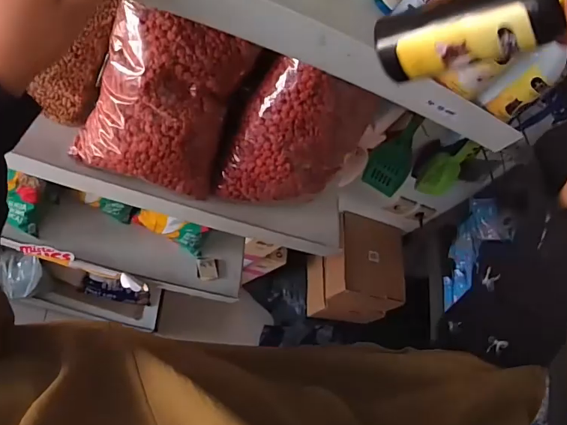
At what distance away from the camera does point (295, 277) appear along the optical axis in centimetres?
148.7

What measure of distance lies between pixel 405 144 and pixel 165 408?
0.879 metres

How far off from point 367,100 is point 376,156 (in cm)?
49.8

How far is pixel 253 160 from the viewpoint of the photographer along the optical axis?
1.744 feet

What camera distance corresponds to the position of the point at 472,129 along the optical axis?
409 mm

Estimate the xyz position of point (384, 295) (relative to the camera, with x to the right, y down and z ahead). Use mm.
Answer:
(330, 258, 1429)

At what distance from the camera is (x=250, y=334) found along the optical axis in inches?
60.89

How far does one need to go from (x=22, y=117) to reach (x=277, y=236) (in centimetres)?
44.9

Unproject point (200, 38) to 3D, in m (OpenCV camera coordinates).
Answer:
(-0.077, -0.172, 0.433)

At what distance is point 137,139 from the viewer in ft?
1.519

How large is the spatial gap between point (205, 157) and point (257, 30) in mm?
240

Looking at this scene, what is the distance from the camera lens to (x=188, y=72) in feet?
1.456

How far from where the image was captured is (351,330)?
1459 mm

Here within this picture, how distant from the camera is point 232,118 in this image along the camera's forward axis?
0.516 meters

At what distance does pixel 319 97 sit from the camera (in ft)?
1.636

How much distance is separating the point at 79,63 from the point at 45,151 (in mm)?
109

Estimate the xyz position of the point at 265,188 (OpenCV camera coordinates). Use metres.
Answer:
(-0.022, -0.029, 0.560)
